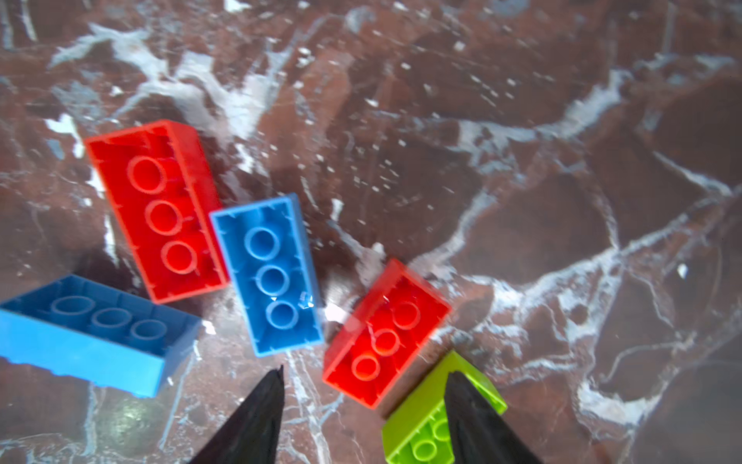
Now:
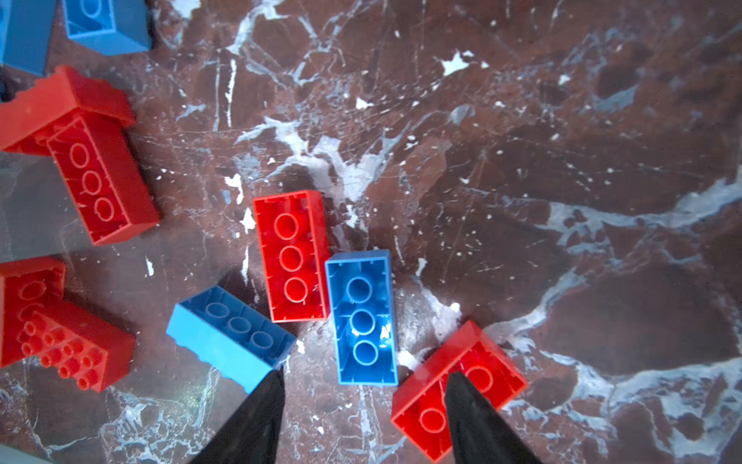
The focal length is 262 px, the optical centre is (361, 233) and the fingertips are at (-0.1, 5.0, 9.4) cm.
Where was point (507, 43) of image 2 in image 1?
out of view
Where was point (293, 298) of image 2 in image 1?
[178, 268]
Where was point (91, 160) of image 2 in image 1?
out of view
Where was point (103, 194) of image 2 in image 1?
out of view
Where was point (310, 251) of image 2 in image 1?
[189, 205]
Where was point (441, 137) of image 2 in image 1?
[340, 49]
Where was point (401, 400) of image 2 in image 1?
[333, 356]
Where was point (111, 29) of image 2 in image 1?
out of view
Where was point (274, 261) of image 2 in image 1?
[139, 224]
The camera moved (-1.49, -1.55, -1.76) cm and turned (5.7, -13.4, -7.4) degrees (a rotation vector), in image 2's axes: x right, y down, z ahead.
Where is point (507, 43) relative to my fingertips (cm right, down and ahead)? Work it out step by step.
In image 1: out of view, so can't triangulate
Depth by eye ≈ 12.7 cm
Right of the camera ≈ 7.1 cm
Down from the camera ≈ -8.7 cm
Offset = (right, down, depth) - fingertips = (7.1, -8.7, 12.7) - (-0.1, 5.0, 9.4) = (7.2, -13.7, 3.3) cm
Is that point where the fingertips would close? no
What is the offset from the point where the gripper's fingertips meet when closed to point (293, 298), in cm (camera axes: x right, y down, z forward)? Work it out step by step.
In image 1: (178, 268)
Lens distortion: small
With the camera's turn undone = (178, 268) rotated by (-5.7, 13.4, 7.4) degrees = (252, 271)
Disparity in x = 252 - 293 = -41 px
Pixels from centre = 252 - 361 = -109 px
Depth = (focal length * move right - pixels from centre * move ahead) / disparity = (262 * (-1.49) - (-109) * (-1.76)) / (-41) = (-390.38 - 191.84) / (-41) = -582.22 / (-41) = 14.2 cm
Right of the camera ≈ -3.7 cm
Down from the camera ≈ 3.3 cm
Offset = (right, down, depth) - fingertips = (-3.7, 3.3, 14.2) - (-0.1, 5.0, 9.4) = (-3.6, -1.7, 4.8) cm
Is that point where the fingertips would close? no
